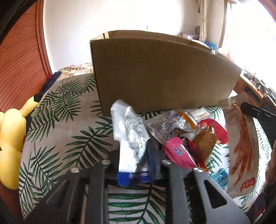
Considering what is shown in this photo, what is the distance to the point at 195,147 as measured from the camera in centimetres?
11.3

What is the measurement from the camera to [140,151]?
0.324ft

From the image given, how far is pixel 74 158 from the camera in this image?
0.392 feet

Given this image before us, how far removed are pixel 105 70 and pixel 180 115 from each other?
0.450 ft

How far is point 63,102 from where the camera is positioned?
0.193 meters

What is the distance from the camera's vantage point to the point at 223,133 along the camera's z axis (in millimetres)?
126

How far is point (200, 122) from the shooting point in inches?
6.10

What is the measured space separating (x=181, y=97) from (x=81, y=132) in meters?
0.175

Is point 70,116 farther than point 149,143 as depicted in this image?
Yes

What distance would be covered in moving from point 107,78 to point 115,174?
10.5cm

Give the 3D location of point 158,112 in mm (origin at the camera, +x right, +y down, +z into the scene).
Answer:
(39, -3, 188)

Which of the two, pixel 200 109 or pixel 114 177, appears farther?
pixel 200 109

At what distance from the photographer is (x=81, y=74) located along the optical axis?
283mm

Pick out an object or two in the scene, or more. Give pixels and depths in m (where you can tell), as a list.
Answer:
- pink wrapper [177,152]: 0.107 m
- brown glossy packet [205,139]: 0.115 m
- yellow plush toy [10,143]
- silver foil pouch [129,130]: 0.102 m

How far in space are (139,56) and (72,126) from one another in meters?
0.149

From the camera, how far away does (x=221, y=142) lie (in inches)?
4.62

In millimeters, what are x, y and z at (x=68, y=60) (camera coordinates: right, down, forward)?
(-1254, -980, 1445)

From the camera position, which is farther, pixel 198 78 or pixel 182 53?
pixel 198 78
